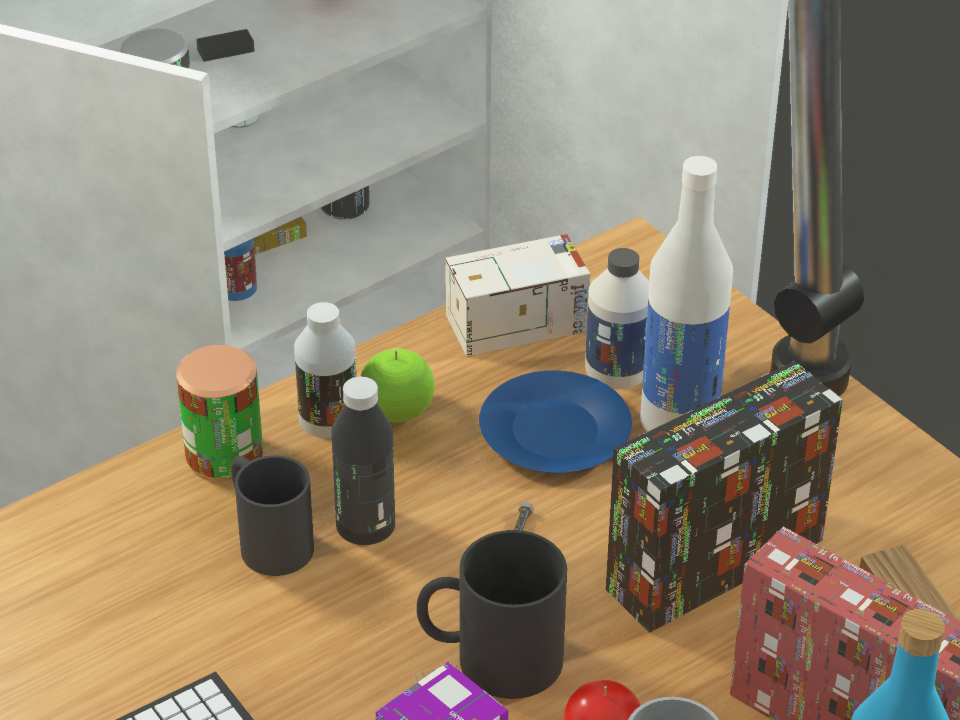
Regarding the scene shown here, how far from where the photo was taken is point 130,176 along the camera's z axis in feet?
7.565

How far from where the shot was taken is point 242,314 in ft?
10.089

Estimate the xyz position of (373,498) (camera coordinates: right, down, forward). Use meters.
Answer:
(-0.096, 0.124, 2.024)

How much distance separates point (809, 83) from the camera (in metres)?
2.016

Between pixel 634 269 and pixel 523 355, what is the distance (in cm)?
17.1

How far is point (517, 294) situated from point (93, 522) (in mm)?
473

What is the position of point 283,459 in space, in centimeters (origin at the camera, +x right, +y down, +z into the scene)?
(-17.6, 8.9, 202.3)

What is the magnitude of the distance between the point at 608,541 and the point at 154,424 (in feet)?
2.411

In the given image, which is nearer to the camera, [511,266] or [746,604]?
[746,604]

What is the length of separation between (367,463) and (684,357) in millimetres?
320

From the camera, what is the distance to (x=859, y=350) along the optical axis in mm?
3329

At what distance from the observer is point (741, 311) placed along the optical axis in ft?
7.613

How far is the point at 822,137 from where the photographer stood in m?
2.046

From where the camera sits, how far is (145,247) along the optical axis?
236.1 centimetres

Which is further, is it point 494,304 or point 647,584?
point 494,304

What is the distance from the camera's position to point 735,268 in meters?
2.935

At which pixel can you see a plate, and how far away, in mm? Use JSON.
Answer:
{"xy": [555, 421], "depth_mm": 2184}

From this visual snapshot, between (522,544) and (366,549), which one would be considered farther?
(366,549)
